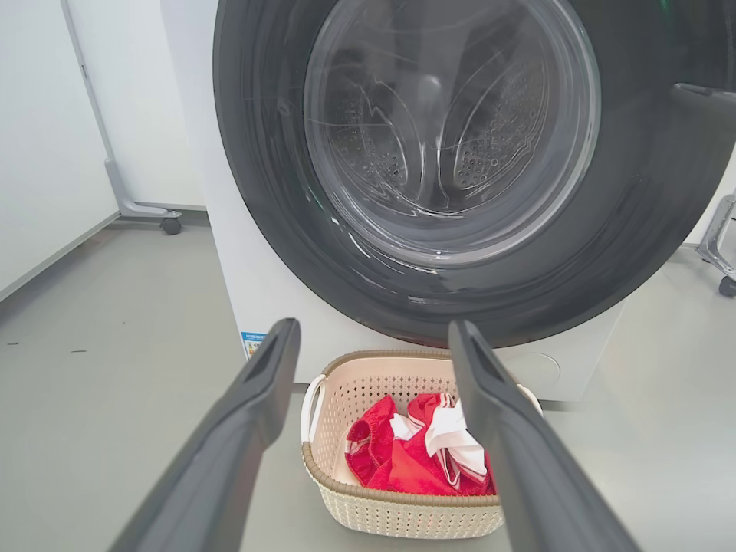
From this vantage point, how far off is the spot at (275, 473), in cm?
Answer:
about 55.7 cm
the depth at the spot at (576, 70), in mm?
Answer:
about 360 mm
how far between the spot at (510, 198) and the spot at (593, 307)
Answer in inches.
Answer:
about 6.2 in
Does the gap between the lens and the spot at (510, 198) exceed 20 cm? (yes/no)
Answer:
yes
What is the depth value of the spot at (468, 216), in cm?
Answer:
about 48.3 cm
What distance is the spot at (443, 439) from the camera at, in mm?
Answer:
about 452 mm
